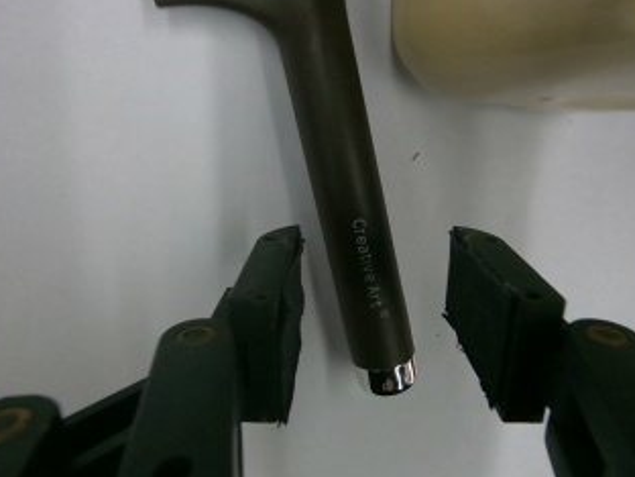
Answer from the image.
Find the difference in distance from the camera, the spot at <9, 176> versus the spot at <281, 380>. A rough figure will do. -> 32 millimetres
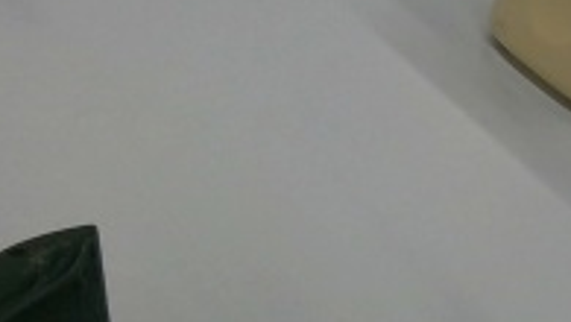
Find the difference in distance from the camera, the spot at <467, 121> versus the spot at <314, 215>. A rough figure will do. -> 47 millimetres
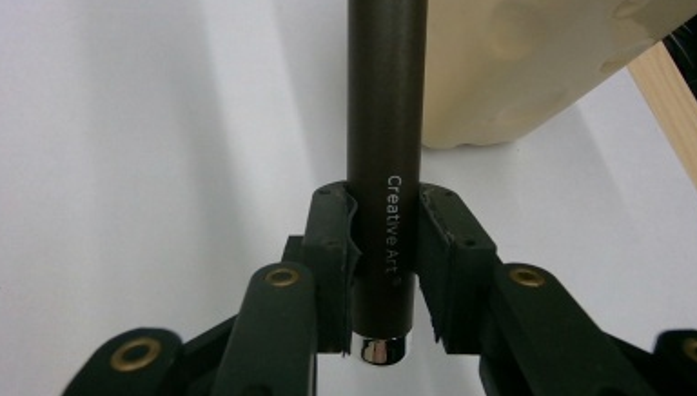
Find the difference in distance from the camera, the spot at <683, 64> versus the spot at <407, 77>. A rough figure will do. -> 1339 millimetres
